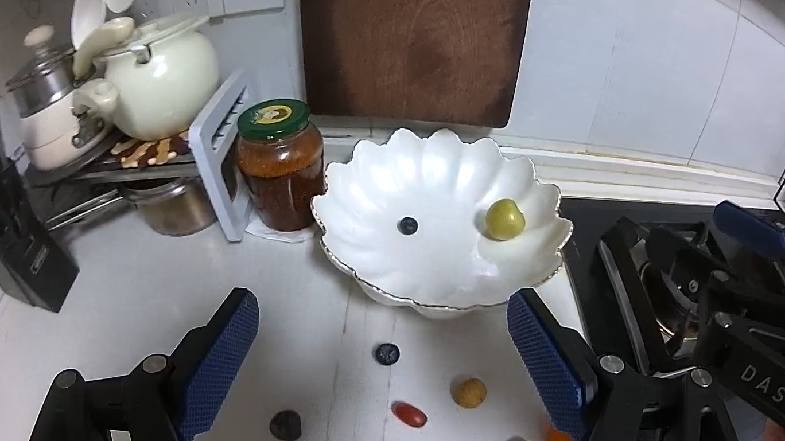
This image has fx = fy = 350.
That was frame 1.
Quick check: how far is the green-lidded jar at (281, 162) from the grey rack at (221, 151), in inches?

2.8

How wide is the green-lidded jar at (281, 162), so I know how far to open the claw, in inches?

3.8

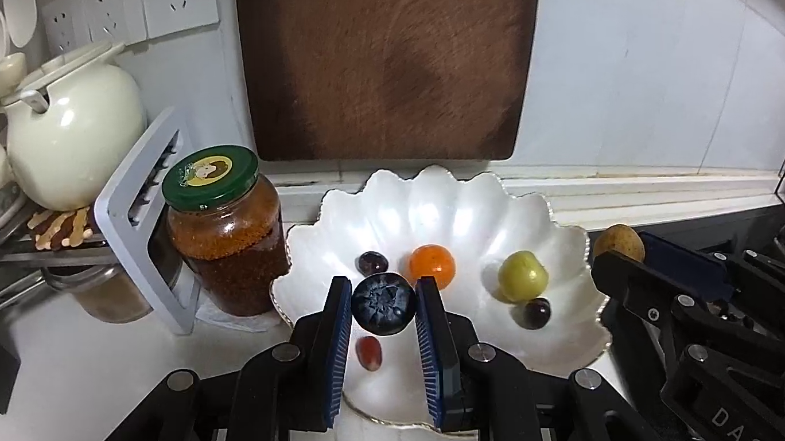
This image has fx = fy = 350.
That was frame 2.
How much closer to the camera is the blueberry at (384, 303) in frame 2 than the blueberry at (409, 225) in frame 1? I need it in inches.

11.9

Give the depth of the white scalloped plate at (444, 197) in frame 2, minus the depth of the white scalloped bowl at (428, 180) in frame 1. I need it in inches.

-3.7

